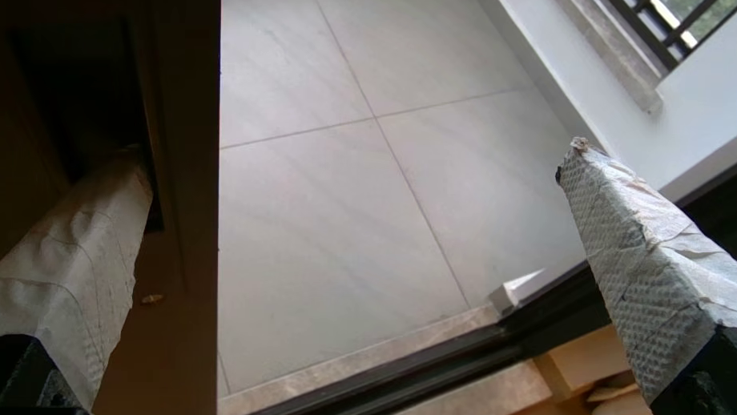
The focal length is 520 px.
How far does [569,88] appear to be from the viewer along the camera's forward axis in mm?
1619

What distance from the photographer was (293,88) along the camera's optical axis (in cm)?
147.3

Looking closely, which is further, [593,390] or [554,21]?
[554,21]

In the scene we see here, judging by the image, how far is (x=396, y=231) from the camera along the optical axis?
1347 mm

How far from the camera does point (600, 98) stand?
1.535m

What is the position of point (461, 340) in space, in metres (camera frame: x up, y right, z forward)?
(-0.308, 0.209, 1.235)

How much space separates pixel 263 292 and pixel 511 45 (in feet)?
3.901

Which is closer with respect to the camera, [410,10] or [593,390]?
[593,390]

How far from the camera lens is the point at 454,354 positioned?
3.967ft

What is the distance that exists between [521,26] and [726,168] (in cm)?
110.5

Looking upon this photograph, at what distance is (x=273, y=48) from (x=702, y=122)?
112.5 centimetres

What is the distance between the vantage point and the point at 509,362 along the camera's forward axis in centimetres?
123.2

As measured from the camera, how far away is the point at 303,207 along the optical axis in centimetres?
130.9

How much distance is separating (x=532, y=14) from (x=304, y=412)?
4.438 feet

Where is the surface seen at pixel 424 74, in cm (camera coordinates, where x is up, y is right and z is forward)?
(40.9, 16.6, 162.9)

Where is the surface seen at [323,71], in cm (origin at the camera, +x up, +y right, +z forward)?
(40.1, -13.9, 153.0)

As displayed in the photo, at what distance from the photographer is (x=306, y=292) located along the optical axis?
1.211 metres

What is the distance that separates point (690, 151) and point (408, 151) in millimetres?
687

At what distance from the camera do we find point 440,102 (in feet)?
5.226

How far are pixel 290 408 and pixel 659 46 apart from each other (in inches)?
51.48

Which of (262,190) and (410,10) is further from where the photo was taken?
(410,10)
